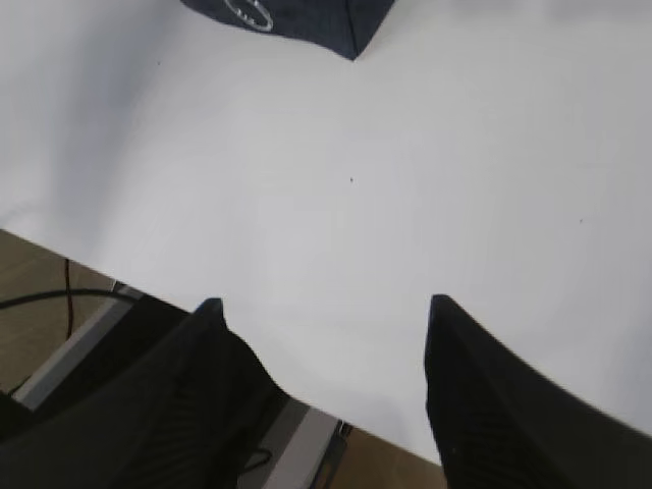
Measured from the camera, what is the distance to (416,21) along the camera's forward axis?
325mm

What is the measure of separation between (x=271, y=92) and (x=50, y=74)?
16.6 centimetres

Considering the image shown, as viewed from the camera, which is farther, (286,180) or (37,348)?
(37,348)

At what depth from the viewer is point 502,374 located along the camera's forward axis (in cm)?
8.3

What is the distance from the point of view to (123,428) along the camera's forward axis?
0.225 feet

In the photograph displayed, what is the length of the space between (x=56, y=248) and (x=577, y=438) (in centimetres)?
38.8

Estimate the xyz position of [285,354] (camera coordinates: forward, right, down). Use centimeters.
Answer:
(35.2, -3.0, 9.0)

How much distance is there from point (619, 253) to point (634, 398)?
93mm

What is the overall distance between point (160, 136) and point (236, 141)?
0.06m

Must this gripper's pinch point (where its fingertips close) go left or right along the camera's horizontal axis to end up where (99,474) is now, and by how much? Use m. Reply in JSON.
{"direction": "left", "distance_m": 0.025}

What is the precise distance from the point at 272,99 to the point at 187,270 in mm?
135

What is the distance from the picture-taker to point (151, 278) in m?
0.36

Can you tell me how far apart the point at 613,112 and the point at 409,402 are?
0.23 meters

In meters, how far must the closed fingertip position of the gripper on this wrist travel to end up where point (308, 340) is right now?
0.23

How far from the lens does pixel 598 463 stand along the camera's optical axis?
59 mm

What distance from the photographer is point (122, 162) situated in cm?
36.3

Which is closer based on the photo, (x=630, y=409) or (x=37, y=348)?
(x=630, y=409)

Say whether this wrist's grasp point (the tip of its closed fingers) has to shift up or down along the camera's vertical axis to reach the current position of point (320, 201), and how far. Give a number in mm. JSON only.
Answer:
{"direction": "up", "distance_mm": 42}

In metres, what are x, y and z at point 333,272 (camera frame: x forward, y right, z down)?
(0.343, 0.004, 0.032)

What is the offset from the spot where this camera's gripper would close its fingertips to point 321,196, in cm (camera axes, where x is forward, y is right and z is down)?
(22.1, -0.3, -4.6)

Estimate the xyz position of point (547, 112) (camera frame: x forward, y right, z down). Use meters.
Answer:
(0.316, 0.138, -0.071)

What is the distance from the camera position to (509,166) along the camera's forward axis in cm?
32.1

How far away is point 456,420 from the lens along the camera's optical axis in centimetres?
9.5

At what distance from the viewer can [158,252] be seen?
36.3cm

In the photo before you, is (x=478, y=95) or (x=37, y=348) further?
(x=37, y=348)
